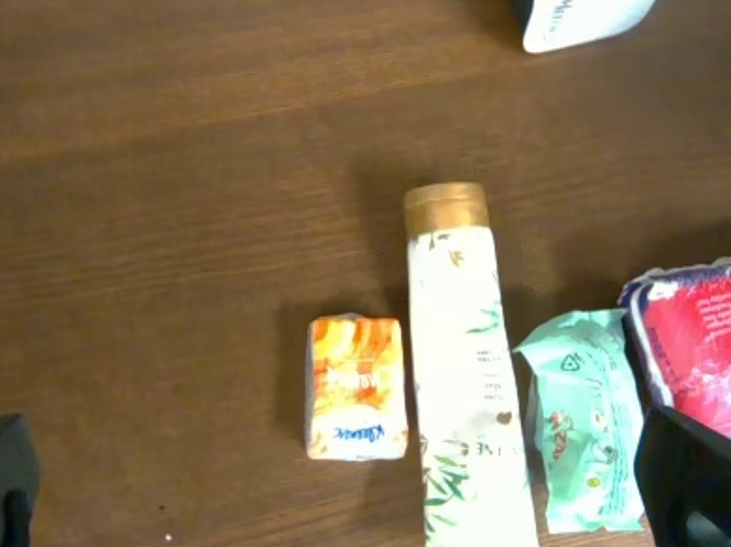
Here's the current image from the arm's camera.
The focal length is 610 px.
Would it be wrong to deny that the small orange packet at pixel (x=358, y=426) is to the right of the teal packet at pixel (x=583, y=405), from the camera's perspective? no
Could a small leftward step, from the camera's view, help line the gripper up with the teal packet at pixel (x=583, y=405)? no
